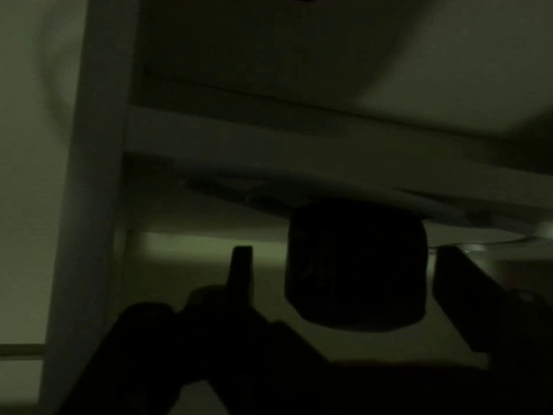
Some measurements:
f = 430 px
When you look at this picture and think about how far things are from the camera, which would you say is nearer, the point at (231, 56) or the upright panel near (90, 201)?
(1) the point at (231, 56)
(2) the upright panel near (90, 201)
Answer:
2
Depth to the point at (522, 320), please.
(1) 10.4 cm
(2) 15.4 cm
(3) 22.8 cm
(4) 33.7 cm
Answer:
1
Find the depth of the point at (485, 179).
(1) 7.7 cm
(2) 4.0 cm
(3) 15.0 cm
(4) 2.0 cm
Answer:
3
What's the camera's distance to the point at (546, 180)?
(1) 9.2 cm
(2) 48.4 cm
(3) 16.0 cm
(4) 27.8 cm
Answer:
3
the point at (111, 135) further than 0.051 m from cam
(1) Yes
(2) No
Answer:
1
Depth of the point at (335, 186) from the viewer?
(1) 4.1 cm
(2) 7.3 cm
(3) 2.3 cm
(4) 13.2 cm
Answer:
4
